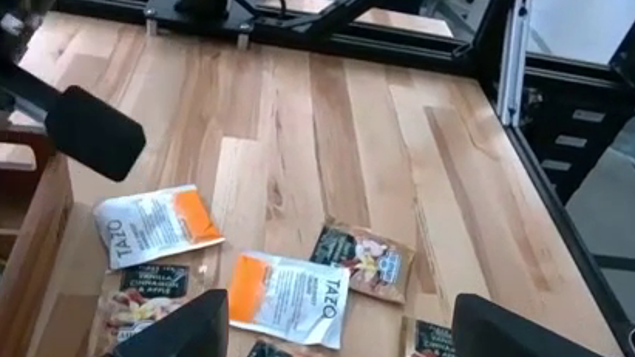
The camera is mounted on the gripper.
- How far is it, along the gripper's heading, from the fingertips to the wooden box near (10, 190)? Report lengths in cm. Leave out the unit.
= 24.2
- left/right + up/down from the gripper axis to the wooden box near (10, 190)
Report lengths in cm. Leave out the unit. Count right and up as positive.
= (-22.0, -3.8)
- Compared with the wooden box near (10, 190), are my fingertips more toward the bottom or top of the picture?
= bottom
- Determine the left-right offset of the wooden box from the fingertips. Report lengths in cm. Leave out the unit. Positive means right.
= -22.0
